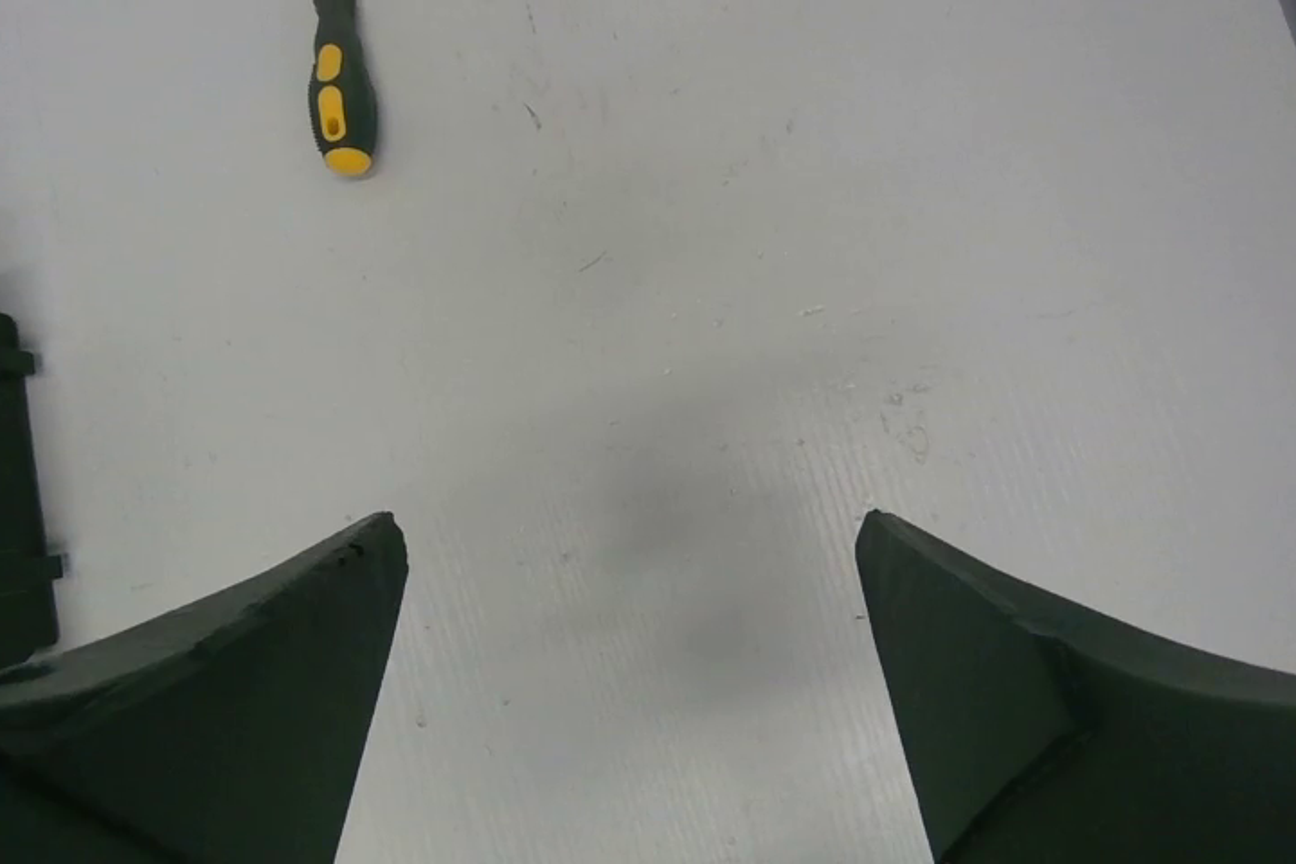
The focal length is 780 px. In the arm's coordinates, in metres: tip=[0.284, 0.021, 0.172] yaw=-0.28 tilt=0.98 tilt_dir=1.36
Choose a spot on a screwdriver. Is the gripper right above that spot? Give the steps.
Screwdriver: pixel (344, 112)
Spot straight below the gripper: (678, 523)
Error right in the picture ~ -0.130 m
Error up in the picture ~ 0.163 m
Picture right, in the arm's axes = (cos(yaw), sin(yaw)) = (cos(-0.28), sin(-0.28)) = (0.961, -0.276)
Picture up, in the arm's axes = (-sin(yaw), cos(yaw)) = (0.276, 0.961)
Move = error right * picture right + error up * picture up = -0.130 * (0.961, -0.276) + 0.163 * (0.276, 0.961) = (-0.080, 0.193) m
New position = tip + move = (0.284, 0.021) + (-0.080, 0.193) = (0.204, 0.214) m
Distance to move = sqrt((-0.080)**2 + 0.193**2) = 0.209 m
Lined up (within 0.02 m)? 0.209 >= 0.02, so no
